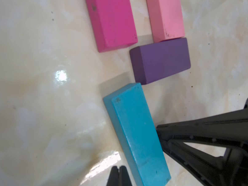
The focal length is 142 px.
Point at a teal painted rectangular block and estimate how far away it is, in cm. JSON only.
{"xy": [135, 137], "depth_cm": 10.6}
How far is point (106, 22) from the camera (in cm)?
9.3
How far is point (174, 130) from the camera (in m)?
0.117
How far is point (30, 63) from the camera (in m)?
0.085
